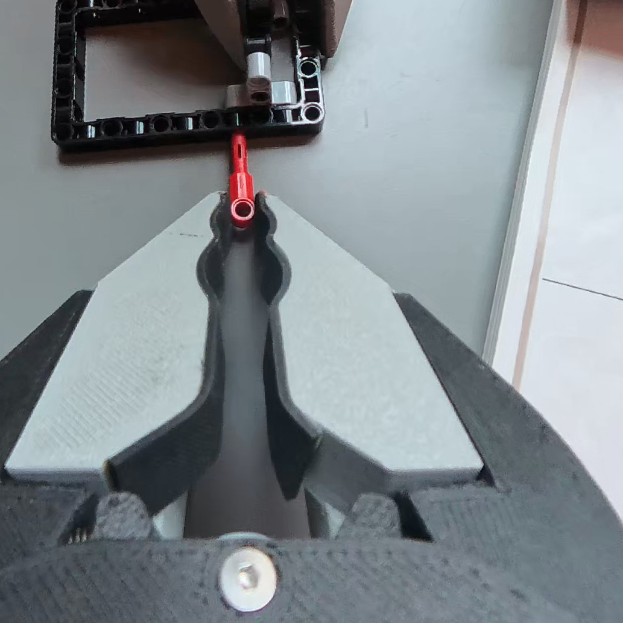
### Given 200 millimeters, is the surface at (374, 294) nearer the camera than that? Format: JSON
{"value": true}

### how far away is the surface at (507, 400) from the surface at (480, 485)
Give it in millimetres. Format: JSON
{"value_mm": 16}

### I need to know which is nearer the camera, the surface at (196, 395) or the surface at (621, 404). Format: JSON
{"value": "surface at (196, 395)"}

